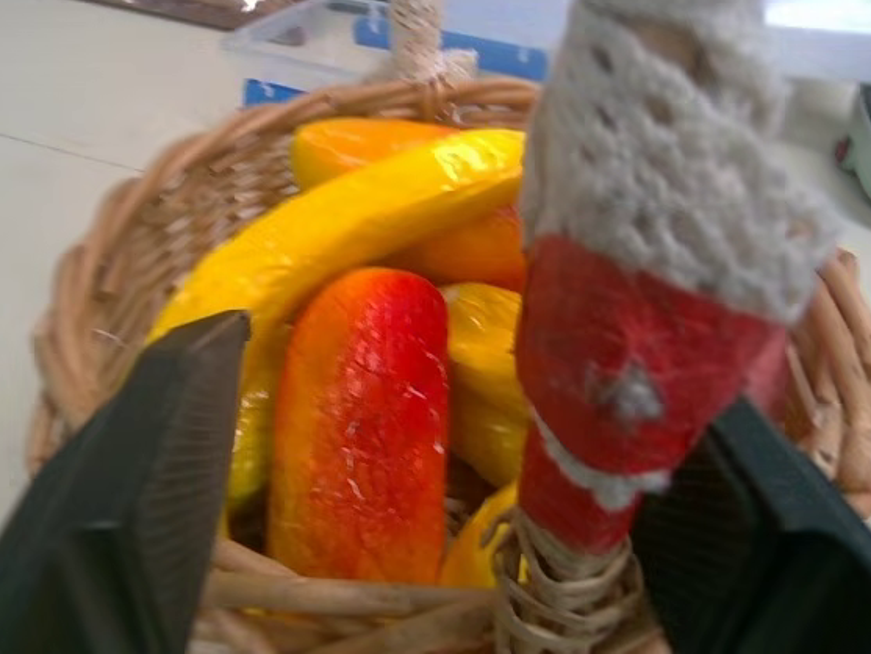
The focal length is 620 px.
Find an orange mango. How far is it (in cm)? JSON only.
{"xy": [358, 474], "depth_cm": 14.5}
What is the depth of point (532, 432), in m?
0.066
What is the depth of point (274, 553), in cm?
14.4
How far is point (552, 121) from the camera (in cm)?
6.4
